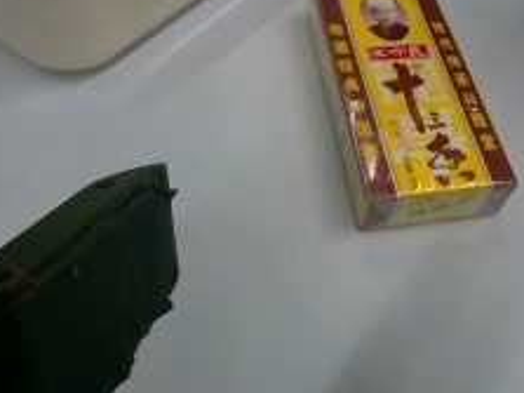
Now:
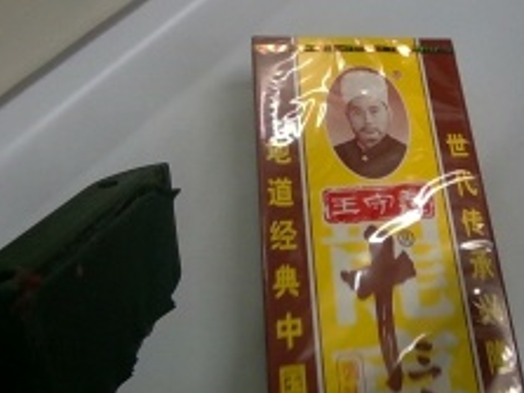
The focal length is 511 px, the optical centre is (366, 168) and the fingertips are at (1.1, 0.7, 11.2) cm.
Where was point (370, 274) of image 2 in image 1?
[398, 82]
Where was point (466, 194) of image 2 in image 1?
[447, 49]
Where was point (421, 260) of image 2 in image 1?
[426, 77]
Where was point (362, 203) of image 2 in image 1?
[388, 52]
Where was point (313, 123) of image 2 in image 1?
[353, 17]
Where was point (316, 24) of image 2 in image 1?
out of view
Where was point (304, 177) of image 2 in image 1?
[353, 41]
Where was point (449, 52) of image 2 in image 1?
out of view
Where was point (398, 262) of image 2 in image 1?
[413, 77]
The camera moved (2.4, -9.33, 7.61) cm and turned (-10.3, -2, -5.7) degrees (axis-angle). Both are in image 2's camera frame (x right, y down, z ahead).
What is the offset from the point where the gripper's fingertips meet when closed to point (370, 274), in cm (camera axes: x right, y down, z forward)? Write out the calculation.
Same point in image 1: (398, 82)
Lens distortion: small
With the camera's turn undone = (398, 82) rotated by (10.3, 2, 5.7) degrees = (431, -12)
Parallax in y = -12 - 274 = -286 px
Pixels from centre = -12 - 168 = -180 px
Depth = (focal length × move down - pixels from centre × move ahead) / parallax = (511 × (-9.33) - (-180) × 7.61) / (-286) = (-4767.63 - (-1369.8)) / (-286) = -3397.83 / (-286) = 11.9 cm
Right of the camera = (x - centre x) × depth / focal length = (370 - 366) × 11.9 / 511 = 0.1 cm
Down from the camera = (y - centre y) × depth / focal length = (274 - 168) × 11.9 / 511 = 2.5 cm
From the fingertips = (right, down, depth) - fingertips = (0.1, 2.5, 11.9) - (1.1, 0.7, 11.2) = (-1.0, 1.8, 0.7) cm
Is that point where the fingertips would close? no
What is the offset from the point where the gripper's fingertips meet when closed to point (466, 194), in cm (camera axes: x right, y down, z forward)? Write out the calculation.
Same point in image 1: (447, 49)
Lens distortion: small
With the camera's turn undone = (447, 49) rotated by (10.3, 2, 5.7) degrees = (488, -44)
Parallax in y = -44 - 194 = -238 px
Pixels from centre = -44 - 168 = -212 px
Depth = (focal length × move down - pixels from centre × move ahead) / parallax = (511 × (-9.33) - (-212) × 7.61) / (-238) = (-4767.63 - (-1613.32)) / (-238) = -3154.31 / (-238) = 13.3 cm
Right of the camera = (x - centre x) × depth / focal length = (466 - 366) × 13.3 / 511 = 2.6 cm
Down from the camera = (y - centre y) × depth / focal length = (194 - 168) × 13.3 / 511 = 0.7 cm
From the fingertips = (right, down, depth) - fingertips = (2.6, 0.7, 13.3) - (1.1, 0.7, 11.2) = (1.5, 0.0, 2.1) cm
Is that point where the fingertips would close? no
